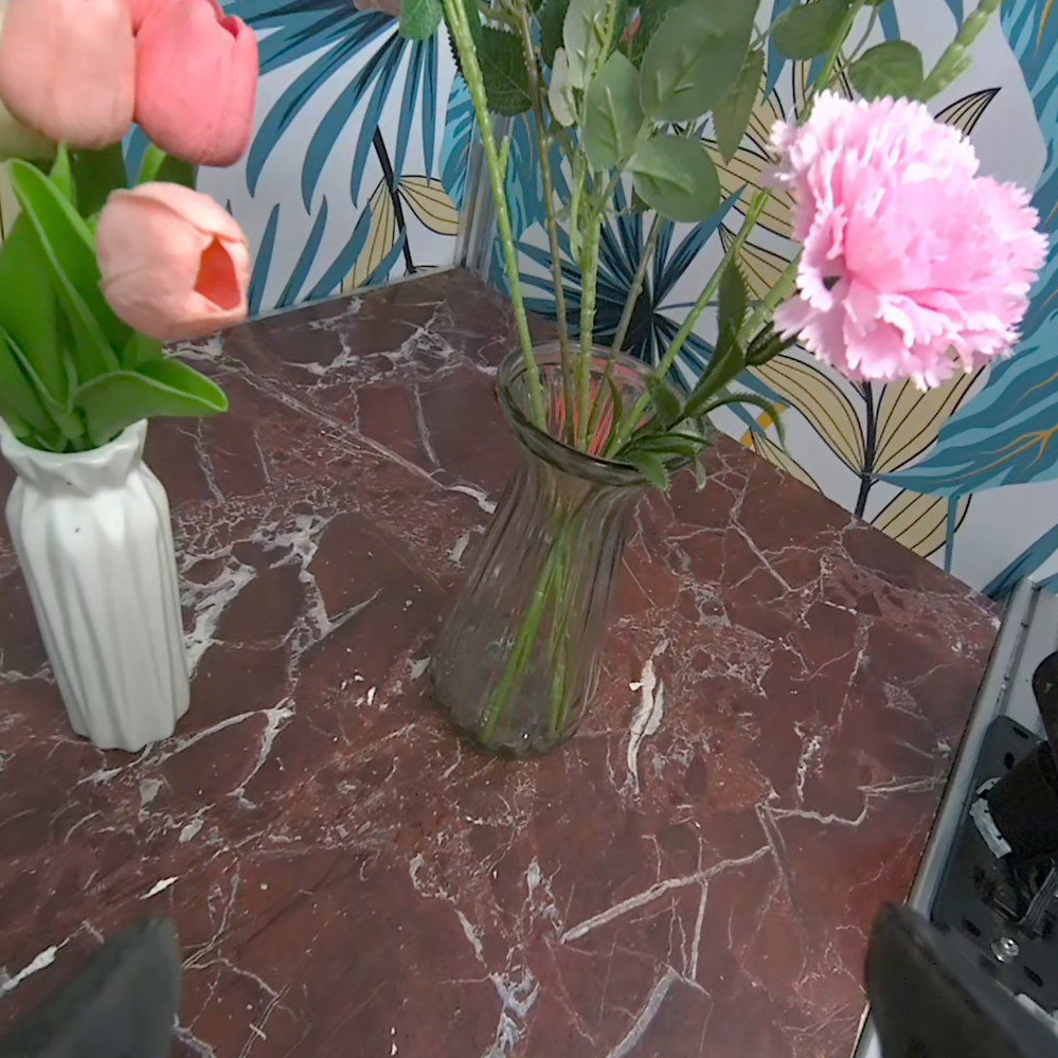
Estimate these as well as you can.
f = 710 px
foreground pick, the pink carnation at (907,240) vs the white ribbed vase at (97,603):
The pink carnation
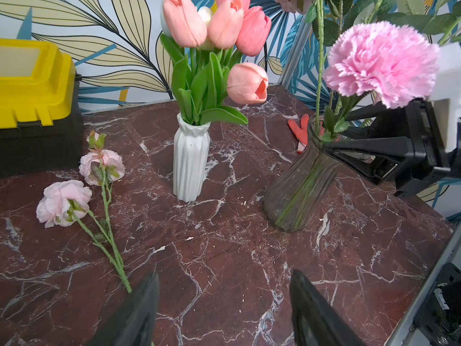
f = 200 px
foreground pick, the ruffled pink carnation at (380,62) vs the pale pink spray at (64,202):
The ruffled pink carnation
